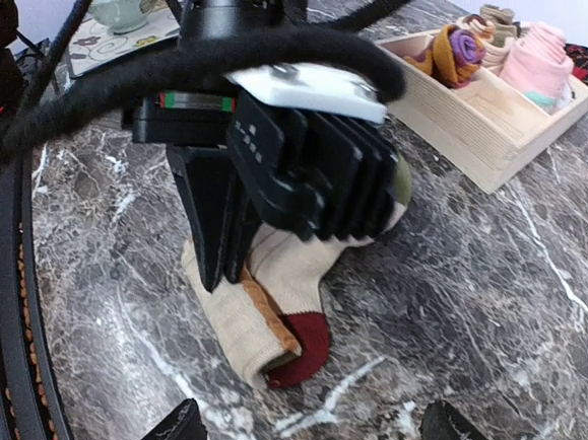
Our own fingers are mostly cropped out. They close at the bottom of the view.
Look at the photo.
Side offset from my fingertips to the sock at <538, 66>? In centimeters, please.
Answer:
19.4 cm right.
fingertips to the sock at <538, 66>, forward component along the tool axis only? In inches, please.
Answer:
8.5 in.
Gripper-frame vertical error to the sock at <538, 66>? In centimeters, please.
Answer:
12.7 cm up.
